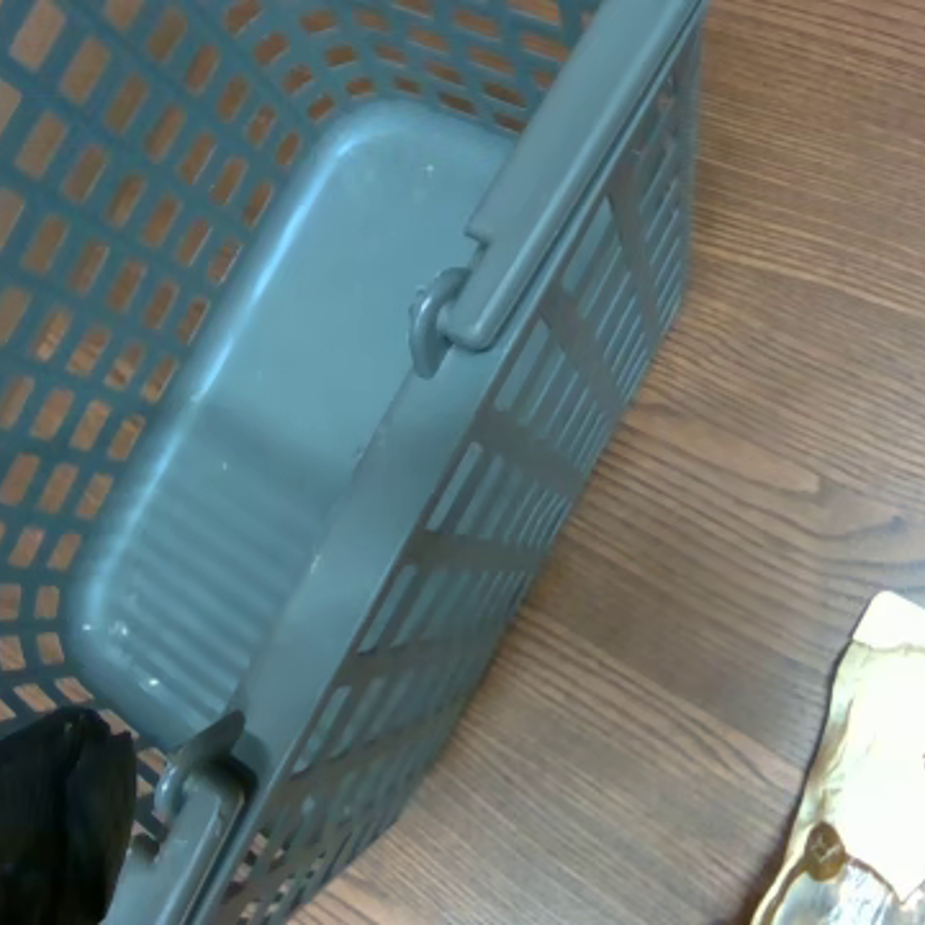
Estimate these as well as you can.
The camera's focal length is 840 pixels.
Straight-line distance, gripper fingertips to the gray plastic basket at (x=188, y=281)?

0.40 m

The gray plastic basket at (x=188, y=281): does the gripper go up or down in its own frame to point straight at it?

down

